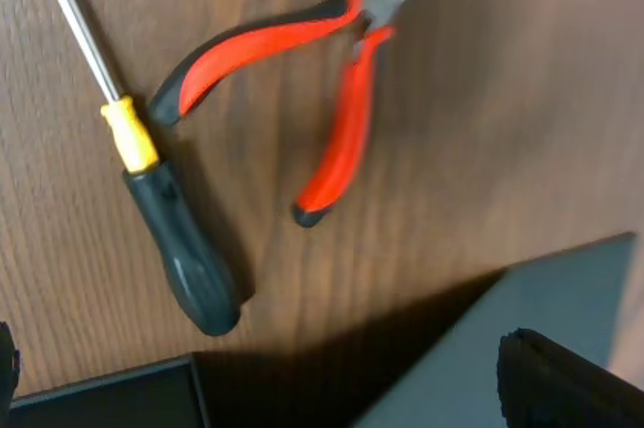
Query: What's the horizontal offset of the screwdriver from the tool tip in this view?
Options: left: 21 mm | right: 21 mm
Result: left: 21 mm
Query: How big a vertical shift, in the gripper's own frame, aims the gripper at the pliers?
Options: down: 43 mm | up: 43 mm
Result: up: 43 mm
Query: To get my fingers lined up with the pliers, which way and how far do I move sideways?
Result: Right: 8 mm.
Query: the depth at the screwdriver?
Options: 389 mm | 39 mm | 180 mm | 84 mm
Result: 180 mm
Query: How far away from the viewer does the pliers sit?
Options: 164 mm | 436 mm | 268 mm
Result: 164 mm
